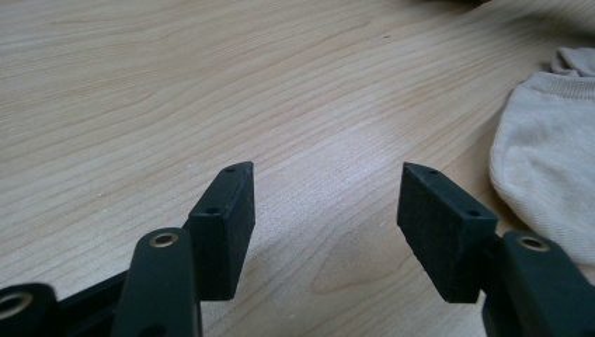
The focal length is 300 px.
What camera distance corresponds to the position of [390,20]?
225 millimetres

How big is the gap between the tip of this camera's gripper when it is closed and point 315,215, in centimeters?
1.9

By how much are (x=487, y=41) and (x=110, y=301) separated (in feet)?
0.865

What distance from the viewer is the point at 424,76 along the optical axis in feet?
0.615

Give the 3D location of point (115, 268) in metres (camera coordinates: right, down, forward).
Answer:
(-0.065, 0.036, 0.109)

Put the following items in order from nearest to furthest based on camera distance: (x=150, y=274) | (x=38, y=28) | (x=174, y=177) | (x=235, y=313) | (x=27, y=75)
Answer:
(x=150, y=274), (x=235, y=313), (x=174, y=177), (x=27, y=75), (x=38, y=28)

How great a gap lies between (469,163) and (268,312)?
0.117 m

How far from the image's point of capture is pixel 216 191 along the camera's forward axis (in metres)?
0.078

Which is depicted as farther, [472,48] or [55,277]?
[472,48]

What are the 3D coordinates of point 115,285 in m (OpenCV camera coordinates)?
(-0.037, 0.024, 0.063)

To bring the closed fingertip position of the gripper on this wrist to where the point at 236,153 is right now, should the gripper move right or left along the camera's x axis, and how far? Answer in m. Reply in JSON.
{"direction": "left", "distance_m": 0.039}

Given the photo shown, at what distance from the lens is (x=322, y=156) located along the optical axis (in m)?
0.145

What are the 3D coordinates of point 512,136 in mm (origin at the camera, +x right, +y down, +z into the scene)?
(113, -16, 157)

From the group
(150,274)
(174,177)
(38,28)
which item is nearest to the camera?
(150,274)

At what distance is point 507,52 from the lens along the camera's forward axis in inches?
8.28

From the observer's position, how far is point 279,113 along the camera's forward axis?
6.30 inches

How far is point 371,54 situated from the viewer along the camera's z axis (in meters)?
0.197

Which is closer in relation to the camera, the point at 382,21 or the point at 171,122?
the point at 171,122

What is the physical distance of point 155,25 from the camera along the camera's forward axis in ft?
0.653

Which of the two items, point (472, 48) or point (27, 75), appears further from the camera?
point (472, 48)

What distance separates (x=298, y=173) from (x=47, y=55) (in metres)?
0.164

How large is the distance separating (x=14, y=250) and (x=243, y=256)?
0.092 m

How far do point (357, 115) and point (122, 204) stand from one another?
4.67 inches

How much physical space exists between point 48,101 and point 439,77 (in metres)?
0.219

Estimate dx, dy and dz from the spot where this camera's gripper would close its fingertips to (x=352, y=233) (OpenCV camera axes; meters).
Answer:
(0.012, 0.020, 0.010)

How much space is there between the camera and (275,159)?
14.2 centimetres

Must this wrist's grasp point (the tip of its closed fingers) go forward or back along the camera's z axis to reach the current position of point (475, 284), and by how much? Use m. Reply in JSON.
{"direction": "back", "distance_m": 0.042}
